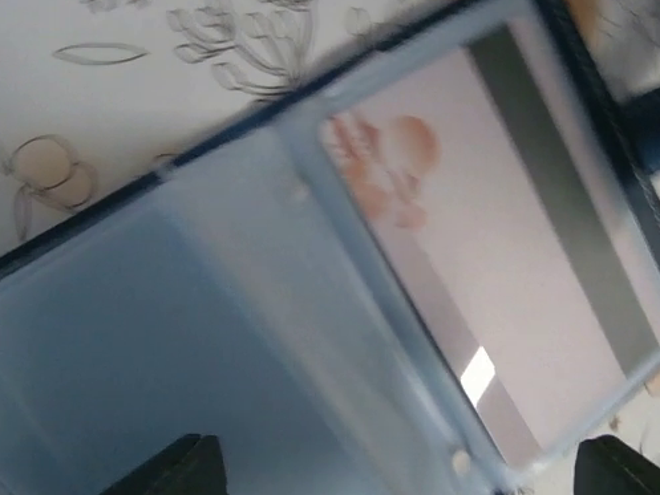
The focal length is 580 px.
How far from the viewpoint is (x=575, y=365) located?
12.5 centimetres

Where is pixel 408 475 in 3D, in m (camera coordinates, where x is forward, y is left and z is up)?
(0.123, -0.017, -0.050)

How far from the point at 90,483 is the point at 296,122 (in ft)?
0.246

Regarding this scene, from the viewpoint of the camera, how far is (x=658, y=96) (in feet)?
0.433

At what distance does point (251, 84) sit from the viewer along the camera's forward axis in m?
0.114

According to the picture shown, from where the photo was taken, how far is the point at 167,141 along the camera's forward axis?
11.0 centimetres

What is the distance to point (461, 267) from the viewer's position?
0.117m

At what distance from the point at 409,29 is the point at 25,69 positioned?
72mm

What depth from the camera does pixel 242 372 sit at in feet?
0.370

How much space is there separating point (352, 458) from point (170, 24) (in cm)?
9.2

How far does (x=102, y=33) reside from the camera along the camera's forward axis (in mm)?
106

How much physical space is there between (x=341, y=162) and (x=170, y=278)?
0.039 m

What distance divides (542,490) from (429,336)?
5.7 centimetres

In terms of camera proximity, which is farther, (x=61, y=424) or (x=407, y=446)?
(x=407, y=446)

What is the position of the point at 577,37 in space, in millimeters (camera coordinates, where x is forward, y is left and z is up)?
(129, -58, 49)

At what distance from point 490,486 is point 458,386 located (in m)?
0.027

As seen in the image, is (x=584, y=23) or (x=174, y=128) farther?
(x=584, y=23)

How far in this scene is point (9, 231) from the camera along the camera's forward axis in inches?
4.08

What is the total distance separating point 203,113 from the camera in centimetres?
11.2

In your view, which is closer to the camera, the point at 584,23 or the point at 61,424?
the point at 61,424

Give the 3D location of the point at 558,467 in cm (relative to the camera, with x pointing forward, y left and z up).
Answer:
(13.9, -5.8, -5.6)
